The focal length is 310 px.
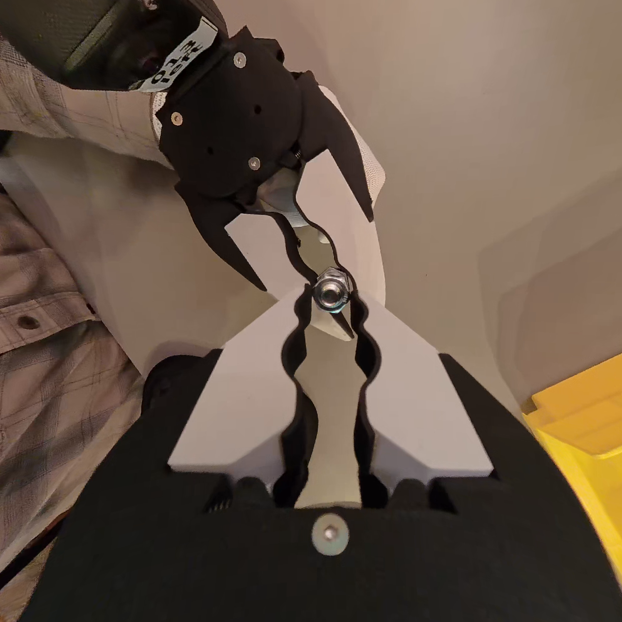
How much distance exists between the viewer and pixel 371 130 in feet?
0.847

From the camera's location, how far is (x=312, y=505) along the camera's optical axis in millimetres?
341

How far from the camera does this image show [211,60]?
0.484 feet

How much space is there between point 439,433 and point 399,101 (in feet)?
0.887

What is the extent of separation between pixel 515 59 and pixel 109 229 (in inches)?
14.70

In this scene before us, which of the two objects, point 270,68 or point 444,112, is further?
point 444,112

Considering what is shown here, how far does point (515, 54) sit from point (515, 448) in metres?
0.298

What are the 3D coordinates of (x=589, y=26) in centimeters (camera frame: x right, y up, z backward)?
(20.2, 20.4, -21.9)

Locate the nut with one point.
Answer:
[331, 294]

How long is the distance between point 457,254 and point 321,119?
0.570ft

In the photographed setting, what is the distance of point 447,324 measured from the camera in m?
0.278

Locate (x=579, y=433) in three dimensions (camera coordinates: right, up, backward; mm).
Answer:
(188, -86, -202)

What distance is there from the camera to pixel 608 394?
8.63 inches

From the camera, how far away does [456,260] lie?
0.872 feet

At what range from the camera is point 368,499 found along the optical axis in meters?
0.319

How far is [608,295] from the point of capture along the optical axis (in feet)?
0.817

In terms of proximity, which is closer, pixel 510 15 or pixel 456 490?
pixel 456 490

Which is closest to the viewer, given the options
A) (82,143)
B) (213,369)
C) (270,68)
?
(213,369)

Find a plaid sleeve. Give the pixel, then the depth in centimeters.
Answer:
[39,351], 26.0 centimeters
